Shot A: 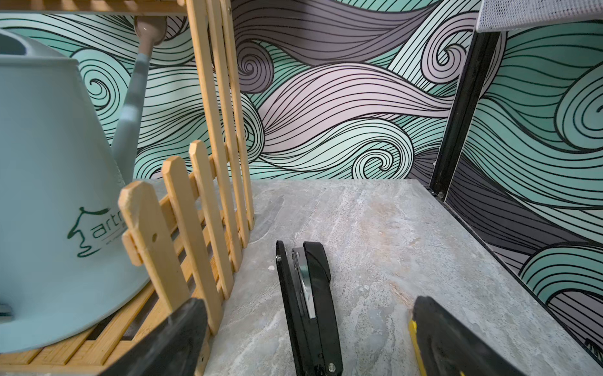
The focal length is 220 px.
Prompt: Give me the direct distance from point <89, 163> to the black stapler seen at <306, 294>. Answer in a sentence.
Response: In the real scene, point <89, 163> and the black stapler seen at <306, 294> are separated by 221 mm, point to point.

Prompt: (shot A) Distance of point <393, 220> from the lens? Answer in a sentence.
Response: From the lens, point <393, 220> is about 370 mm away.

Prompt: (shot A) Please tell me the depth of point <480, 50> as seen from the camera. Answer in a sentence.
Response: From the look of it, point <480, 50> is 387 mm from the camera.

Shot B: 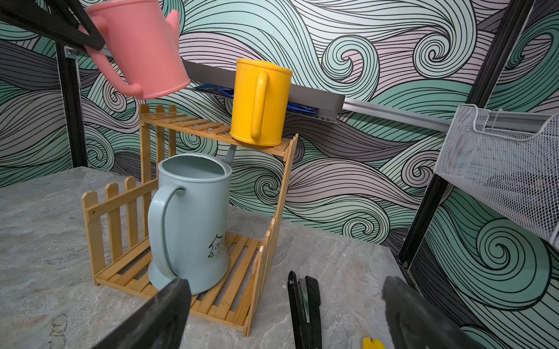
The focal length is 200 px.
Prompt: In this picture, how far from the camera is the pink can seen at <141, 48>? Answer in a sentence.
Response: The distance between the lens and the pink can seen at <141, 48> is 287 mm.

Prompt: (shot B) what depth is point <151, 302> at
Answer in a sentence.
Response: From the lens, point <151, 302> is about 79 mm away.

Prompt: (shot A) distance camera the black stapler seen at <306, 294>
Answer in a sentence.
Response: From the lens, the black stapler seen at <306, 294> is about 224 mm away.

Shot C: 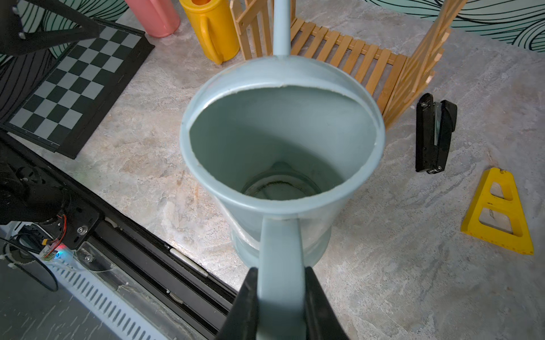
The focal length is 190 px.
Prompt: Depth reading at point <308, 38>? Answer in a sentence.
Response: From the look of it, point <308, 38> is 449 mm from the camera.

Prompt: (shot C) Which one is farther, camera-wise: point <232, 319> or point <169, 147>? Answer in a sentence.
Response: Of point <232, 319> and point <169, 147>, the one with the larger depth is point <169, 147>.

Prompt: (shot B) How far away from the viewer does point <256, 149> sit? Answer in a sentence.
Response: Point <256, 149> appears at a camera distance of 350 mm.

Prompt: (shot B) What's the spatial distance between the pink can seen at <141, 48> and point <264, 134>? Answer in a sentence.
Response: The segment joining the pink can seen at <141, 48> and point <264, 134> has a length of 206 mm.

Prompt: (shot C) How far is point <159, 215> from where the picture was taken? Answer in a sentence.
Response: The depth of point <159, 215> is 360 mm.

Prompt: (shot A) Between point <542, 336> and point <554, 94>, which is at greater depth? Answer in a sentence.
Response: In terms of distance to the camera, between point <542, 336> and point <554, 94> the larger belongs to point <554, 94>.

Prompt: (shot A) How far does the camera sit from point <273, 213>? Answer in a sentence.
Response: The image puts point <273, 213> at a depth of 388 mm.

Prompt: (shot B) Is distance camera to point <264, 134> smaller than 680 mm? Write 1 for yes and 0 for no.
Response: 1

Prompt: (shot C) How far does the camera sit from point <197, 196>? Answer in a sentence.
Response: The camera sees point <197, 196> at a depth of 370 mm.

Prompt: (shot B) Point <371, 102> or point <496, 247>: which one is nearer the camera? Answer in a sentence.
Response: Between point <371, 102> and point <496, 247>, the one that comes first in depth is point <496, 247>.

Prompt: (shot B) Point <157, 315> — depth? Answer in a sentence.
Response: Seen from the camera, point <157, 315> lies at a depth of 78 mm.

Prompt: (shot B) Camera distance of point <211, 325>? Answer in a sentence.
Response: Point <211, 325> sits 341 mm from the camera.

